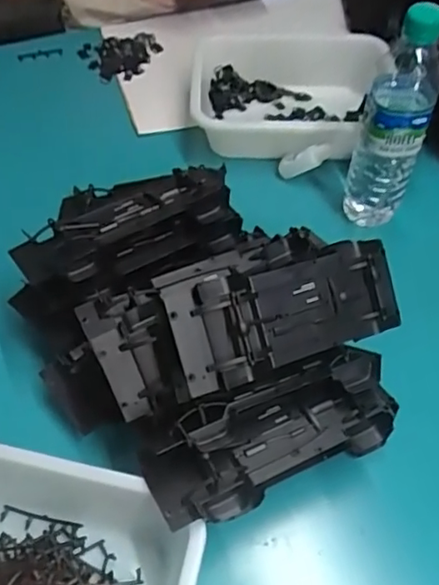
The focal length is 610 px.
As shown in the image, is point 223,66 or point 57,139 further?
point 57,139

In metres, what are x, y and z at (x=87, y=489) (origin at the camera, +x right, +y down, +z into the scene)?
(-0.099, 0.148, 0.441)

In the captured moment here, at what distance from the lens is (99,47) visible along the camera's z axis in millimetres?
898

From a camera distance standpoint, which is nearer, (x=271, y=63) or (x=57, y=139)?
(x=271, y=63)

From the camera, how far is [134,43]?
2.912ft

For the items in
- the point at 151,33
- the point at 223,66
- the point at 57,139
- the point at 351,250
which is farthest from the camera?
the point at 57,139

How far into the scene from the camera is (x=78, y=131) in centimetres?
100.1

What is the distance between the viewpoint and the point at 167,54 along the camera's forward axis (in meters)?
0.909

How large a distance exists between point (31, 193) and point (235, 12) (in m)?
0.471

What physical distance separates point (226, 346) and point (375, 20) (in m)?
0.687

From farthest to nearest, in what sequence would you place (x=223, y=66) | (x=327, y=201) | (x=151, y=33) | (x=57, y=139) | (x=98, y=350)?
(x=57, y=139), (x=151, y=33), (x=223, y=66), (x=327, y=201), (x=98, y=350)

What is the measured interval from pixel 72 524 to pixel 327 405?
0.739 ft

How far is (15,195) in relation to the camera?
112.8 centimetres

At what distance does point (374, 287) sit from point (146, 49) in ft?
1.946

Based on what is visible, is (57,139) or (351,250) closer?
(351,250)

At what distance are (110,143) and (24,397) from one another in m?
0.548

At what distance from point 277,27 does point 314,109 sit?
0.203m

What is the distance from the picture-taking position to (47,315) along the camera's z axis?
1.730 feet

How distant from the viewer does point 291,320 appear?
0.453 metres

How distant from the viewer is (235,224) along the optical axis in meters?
0.581

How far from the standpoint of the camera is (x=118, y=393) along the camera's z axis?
1.464ft

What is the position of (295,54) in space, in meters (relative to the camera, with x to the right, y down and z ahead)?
(0.099, -0.309, 0.830)

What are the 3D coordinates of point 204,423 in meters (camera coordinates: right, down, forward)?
(-0.011, 0.097, 0.439)
